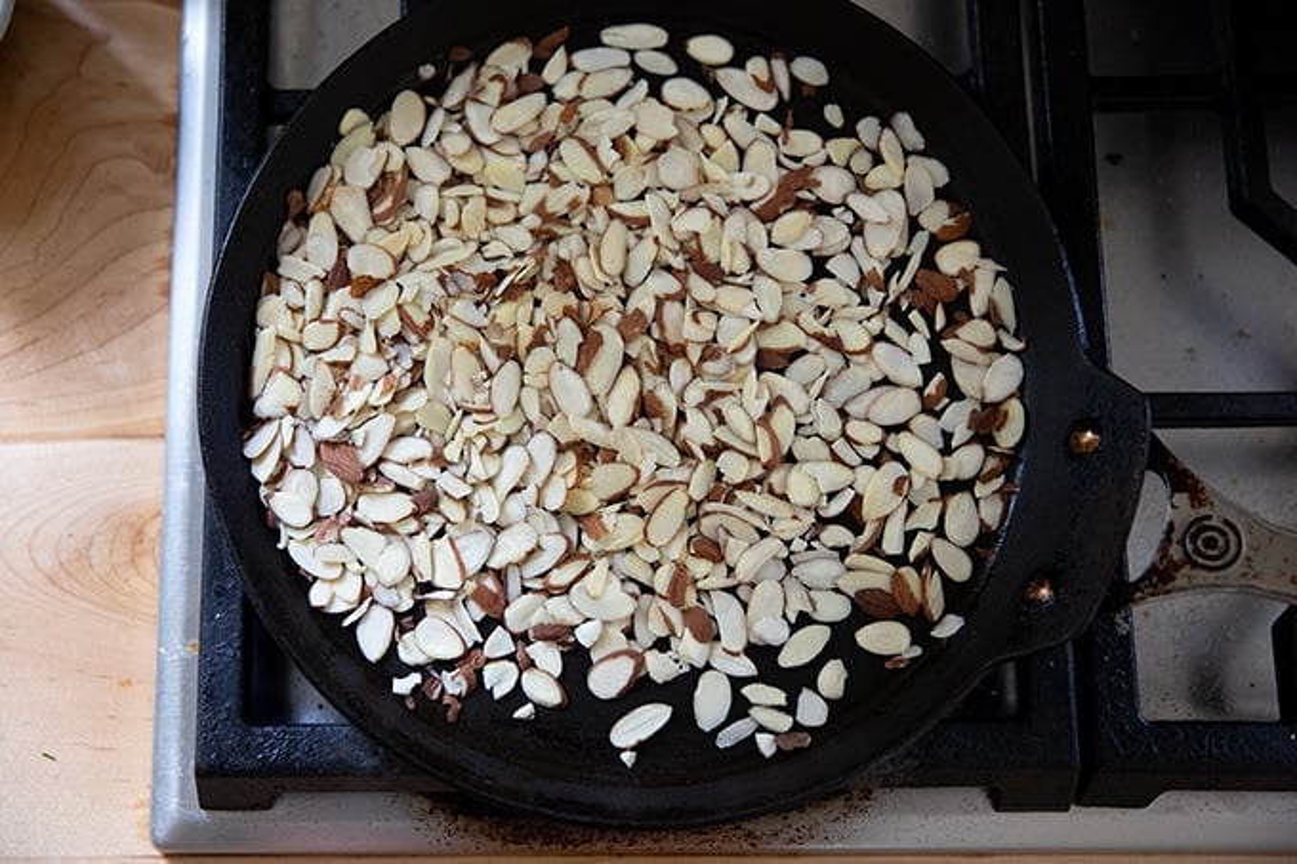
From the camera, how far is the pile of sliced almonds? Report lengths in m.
Approx. 0.777 metres.
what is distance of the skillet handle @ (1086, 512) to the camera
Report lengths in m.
Approx. 0.757 metres.
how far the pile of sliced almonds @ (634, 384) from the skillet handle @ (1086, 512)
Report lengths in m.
Approx. 0.152 metres.
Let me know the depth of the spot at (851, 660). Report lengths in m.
Approx. 0.767 metres.
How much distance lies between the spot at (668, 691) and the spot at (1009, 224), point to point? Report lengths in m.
Approx. 0.191 metres.
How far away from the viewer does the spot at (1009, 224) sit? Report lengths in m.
Approx. 0.784 metres.
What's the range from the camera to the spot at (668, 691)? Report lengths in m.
Approx. 0.764 metres.
